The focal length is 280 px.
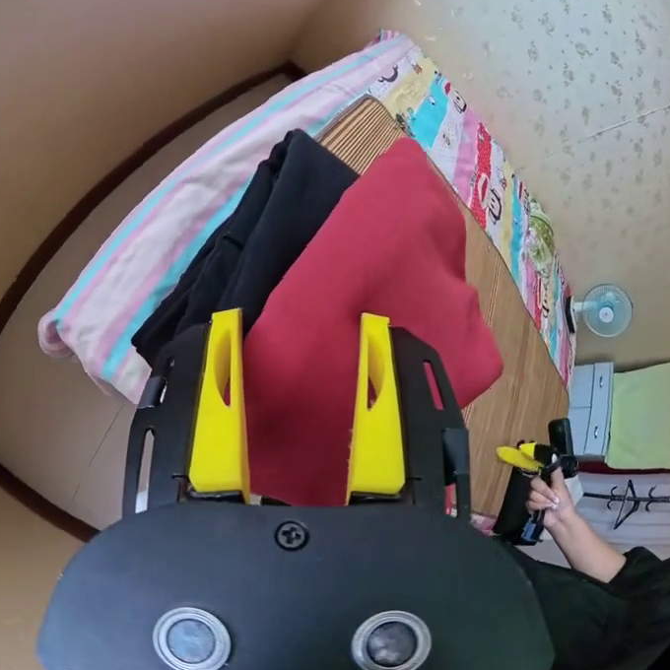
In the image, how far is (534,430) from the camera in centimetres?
96.1

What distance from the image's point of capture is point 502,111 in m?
0.866

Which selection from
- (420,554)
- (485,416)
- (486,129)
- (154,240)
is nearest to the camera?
(420,554)

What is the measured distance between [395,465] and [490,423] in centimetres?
80.9

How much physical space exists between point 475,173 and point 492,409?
2.520 ft

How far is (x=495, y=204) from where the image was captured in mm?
869

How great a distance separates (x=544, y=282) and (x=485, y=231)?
2.112ft

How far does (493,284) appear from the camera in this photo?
2.533 ft

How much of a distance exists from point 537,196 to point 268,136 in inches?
56.80

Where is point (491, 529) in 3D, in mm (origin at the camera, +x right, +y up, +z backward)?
(565, -682, -768)

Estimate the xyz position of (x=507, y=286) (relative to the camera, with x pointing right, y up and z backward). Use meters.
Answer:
(0.589, 0.155, -0.844)

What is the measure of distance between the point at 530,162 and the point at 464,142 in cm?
52.7

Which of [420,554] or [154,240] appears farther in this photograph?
[154,240]

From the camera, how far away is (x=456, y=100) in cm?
85.5

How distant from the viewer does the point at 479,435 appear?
68.0 centimetres

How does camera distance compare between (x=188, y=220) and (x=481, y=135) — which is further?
(x=481, y=135)

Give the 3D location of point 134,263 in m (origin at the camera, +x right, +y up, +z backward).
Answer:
(-0.259, 0.091, -0.294)

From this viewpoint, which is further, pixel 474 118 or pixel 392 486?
pixel 474 118

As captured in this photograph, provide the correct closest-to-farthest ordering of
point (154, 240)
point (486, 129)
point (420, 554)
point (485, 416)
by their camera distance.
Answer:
point (420, 554)
point (154, 240)
point (485, 416)
point (486, 129)

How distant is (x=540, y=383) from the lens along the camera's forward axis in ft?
3.302

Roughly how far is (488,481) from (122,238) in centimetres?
103.7

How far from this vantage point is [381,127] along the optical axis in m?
0.554

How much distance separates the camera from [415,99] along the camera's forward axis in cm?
67.4
